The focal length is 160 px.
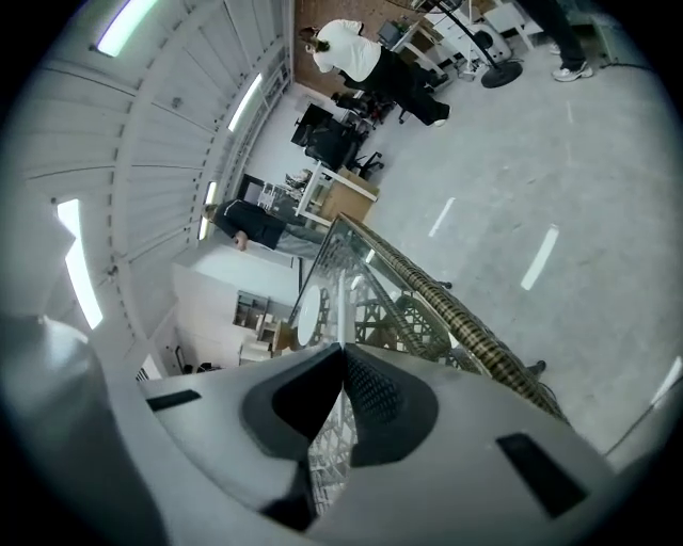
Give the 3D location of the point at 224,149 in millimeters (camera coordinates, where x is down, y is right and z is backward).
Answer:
(-2663, -2727, -2644)

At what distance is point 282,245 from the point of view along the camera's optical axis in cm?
150.3

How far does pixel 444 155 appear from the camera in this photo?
1.027 metres

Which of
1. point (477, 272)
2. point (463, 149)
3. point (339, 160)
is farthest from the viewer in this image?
point (339, 160)

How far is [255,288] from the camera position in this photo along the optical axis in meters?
3.062

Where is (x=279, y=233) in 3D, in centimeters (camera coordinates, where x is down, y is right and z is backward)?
(-33.7, -64.6, -148.8)

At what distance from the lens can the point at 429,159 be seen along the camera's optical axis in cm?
118.1

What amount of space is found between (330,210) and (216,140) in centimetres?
305.2

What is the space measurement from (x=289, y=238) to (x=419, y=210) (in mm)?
1192

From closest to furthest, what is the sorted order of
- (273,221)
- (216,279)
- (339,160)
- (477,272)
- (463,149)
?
1. (477,272)
2. (463,149)
3. (273,221)
4. (339,160)
5. (216,279)

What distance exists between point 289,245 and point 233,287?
2.235 metres

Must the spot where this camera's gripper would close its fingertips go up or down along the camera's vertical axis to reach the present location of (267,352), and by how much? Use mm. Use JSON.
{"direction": "down", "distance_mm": 2008}

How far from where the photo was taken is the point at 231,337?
3280mm

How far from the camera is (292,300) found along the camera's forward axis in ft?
11.028

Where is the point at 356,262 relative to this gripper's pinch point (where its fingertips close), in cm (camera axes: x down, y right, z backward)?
(-6.2, 3.0, -20.8)

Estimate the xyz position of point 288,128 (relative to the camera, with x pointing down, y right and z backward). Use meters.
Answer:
(-3.967, -1.616, -3.610)

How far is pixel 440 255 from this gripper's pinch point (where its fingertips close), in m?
0.970

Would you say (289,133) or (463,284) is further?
(289,133)

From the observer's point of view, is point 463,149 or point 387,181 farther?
point 387,181

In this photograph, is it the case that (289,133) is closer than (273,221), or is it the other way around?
(273,221)

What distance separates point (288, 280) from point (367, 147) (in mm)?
3560

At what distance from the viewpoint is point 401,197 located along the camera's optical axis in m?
1.393

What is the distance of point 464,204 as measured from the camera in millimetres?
803

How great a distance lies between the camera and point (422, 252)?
3.320 ft

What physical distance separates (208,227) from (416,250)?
15.740 feet

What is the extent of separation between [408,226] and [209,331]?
15.142 feet

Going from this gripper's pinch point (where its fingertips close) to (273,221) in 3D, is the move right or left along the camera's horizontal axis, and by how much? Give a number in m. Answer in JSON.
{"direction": "left", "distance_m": 0.704}
